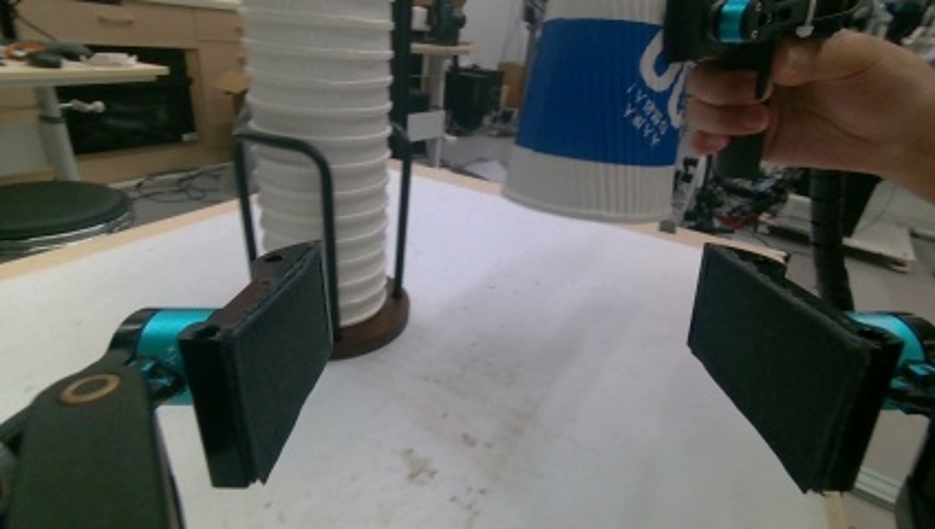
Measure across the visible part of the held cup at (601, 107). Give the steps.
True size: about 6.2 cm
Edge pixels: (526, 99), (679, 116)
Apparent size = sqrt((679 - 526)^2 + (116 - 99)^2) = 154 px
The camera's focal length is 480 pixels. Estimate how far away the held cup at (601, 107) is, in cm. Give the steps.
Distance = focal length * true size / apparent size = 480 * 6.2 / 154 = 19.3 cm
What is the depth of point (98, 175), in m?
2.258
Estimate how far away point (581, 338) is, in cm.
33.8
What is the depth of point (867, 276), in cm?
238.6
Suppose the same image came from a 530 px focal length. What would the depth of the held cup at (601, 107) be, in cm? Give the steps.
Distance = focal length * true size / apparent size = 530 * 6.2 / 154 = 21.3 cm
